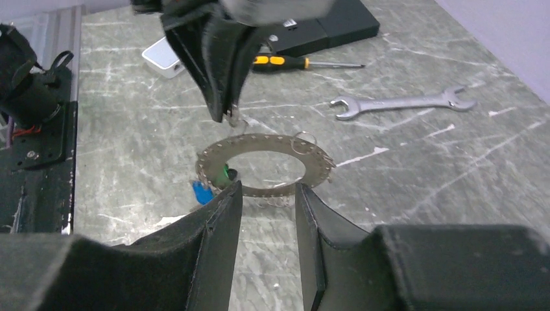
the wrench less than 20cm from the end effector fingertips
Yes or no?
No.
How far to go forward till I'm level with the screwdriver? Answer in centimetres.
Around 33.0cm.
